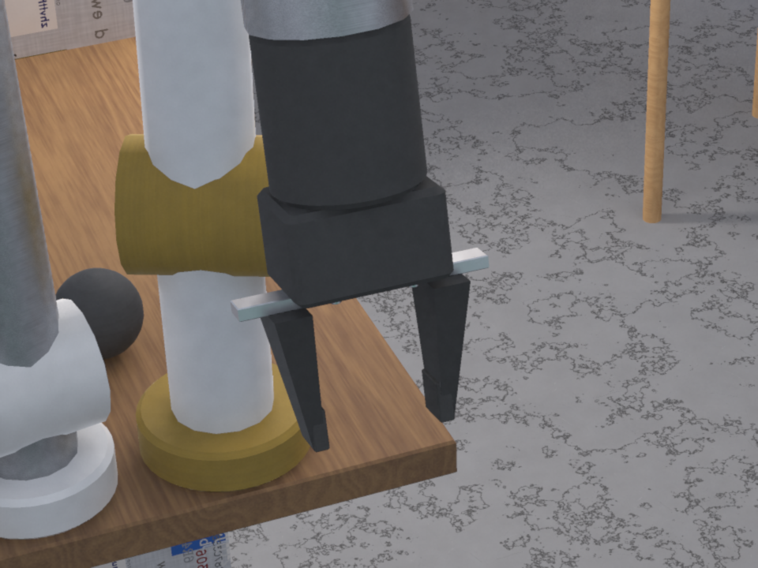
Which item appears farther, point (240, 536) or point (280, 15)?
point (240, 536)

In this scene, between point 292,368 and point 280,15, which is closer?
point 280,15

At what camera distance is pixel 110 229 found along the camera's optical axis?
1.816m

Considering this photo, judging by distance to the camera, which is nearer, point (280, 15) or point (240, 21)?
point (280, 15)

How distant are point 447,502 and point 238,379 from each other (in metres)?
1.204

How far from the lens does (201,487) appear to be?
150.2 centimetres

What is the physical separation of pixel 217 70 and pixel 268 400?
266mm

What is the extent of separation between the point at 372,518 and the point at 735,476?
459mm

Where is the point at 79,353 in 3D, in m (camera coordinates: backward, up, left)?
(-1.440, -0.046, 0.201)

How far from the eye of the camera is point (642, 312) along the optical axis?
300.2 cm

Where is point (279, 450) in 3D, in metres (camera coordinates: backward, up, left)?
(-1.502, -0.116, 0.070)

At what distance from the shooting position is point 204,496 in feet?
4.933

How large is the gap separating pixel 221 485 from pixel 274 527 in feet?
3.744

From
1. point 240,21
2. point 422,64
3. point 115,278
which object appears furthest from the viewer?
point 422,64

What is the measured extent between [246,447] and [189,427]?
1.93 inches

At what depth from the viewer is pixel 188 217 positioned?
55.25 inches

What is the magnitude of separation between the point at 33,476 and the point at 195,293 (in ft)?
0.559

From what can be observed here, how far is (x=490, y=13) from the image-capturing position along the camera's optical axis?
12.574 ft

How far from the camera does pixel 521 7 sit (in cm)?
385.0

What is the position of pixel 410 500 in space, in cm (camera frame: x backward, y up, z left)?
(-266.4, -26.9, -3.9)

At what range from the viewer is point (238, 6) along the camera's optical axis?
1.366 m

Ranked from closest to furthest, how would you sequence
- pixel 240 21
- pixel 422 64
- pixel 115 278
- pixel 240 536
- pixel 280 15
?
1. pixel 280 15
2. pixel 240 21
3. pixel 115 278
4. pixel 240 536
5. pixel 422 64

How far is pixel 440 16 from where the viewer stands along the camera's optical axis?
3.829 m
